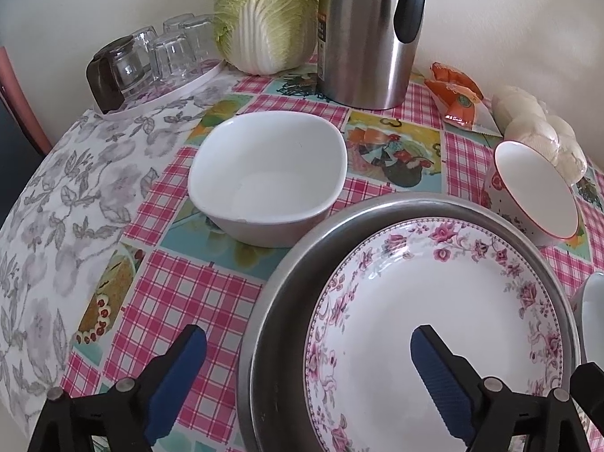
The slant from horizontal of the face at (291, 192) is 0 deg.
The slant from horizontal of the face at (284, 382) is 3 deg.
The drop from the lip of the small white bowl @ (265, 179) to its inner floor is 2 inches.
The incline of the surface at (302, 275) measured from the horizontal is 21 deg.
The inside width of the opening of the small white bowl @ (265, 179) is 4 inches.
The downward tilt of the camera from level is 58 deg.
